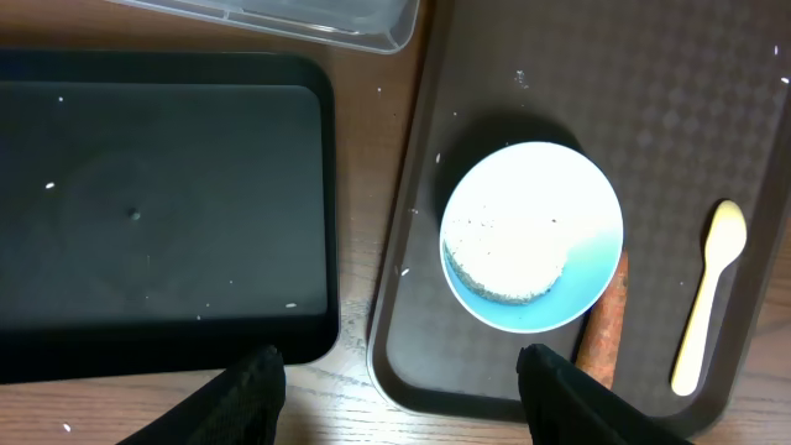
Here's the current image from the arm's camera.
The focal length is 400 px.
To push the bowl at (534, 187) out of the shot without it ever being centred, should the camera turn right or left?
left

If this photo were printed as a transparency, would the black tray at (168, 263) appear on the left or right when viewed face-down?
right

If the camera panned left, would the black tray at (168, 263)'s distance from the centre of the view grow?
no

